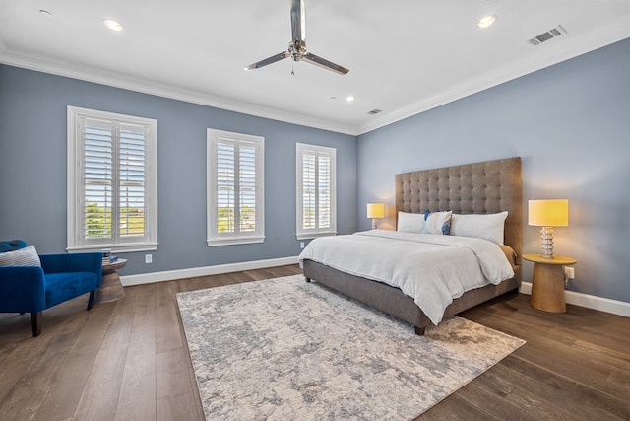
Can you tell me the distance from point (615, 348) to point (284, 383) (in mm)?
2565

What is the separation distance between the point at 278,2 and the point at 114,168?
120 inches

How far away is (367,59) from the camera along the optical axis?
3.27m

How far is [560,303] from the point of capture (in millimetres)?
2711

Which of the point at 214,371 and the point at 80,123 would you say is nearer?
the point at 214,371

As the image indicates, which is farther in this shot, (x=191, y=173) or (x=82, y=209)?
(x=191, y=173)

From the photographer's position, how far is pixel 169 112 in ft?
13.1

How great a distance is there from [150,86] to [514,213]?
5.37 metres

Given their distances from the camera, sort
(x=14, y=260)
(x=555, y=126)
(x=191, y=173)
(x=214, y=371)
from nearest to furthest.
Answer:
1. (x=214, y=371)
2. (x=14, y=260)
3. (x=555, y=126)
4. (x=191, y=173)

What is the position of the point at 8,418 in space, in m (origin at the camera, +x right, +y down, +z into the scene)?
(-1.62, 1.09, 1.37)

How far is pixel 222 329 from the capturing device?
2395mm

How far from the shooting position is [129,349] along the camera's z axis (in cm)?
207

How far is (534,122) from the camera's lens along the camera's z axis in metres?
3.26

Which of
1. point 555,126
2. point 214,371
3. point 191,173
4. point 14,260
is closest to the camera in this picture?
point 214,371

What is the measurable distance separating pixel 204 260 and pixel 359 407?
3.53 m

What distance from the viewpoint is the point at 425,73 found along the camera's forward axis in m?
3.61

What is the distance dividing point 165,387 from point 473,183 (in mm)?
4201

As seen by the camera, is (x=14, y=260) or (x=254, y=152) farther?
(x=254, y=152)

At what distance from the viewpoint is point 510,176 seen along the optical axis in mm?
3395

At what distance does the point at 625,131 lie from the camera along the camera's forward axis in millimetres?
2625

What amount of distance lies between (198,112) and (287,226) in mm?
2501

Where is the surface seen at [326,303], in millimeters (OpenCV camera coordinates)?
(131, 1072, 3010)

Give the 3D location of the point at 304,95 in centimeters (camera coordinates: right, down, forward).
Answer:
(-17, -190, 430)
